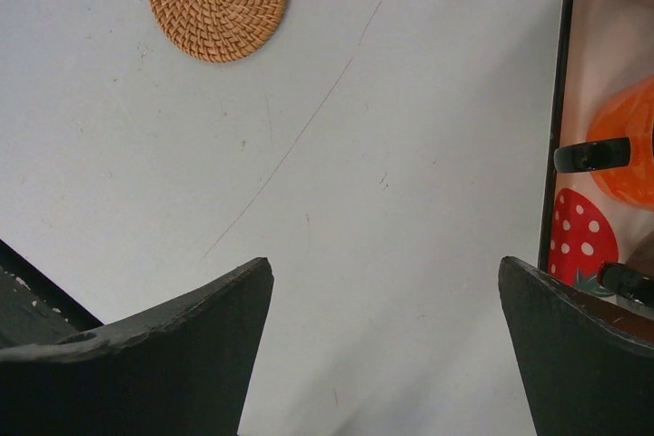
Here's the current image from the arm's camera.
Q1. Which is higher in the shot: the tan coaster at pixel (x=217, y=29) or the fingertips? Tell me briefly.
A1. The tan coaster at pixel (x=217, y=29) is higher in the shot.

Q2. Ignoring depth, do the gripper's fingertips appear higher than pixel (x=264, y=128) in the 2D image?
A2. No.

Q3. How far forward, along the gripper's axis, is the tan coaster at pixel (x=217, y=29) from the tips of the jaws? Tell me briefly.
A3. 19.8 cm in the pointing direction.

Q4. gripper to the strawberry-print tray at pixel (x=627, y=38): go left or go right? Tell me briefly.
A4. right

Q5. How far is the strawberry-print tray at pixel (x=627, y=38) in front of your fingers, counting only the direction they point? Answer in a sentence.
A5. It's 17.6 cm.

